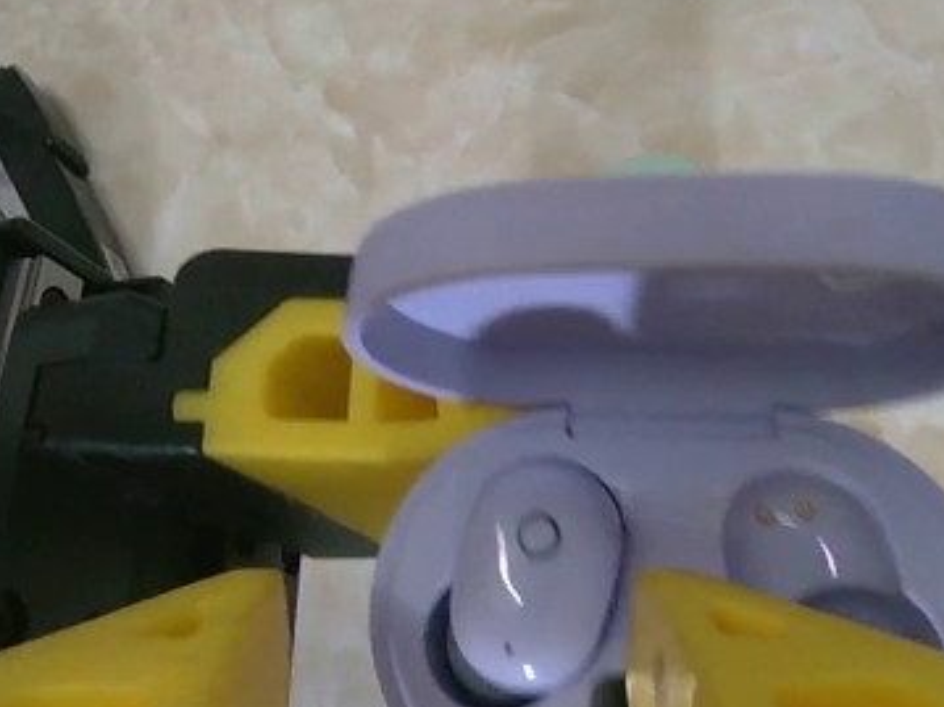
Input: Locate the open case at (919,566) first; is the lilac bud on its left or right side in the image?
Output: left
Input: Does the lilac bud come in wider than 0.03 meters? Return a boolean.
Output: false
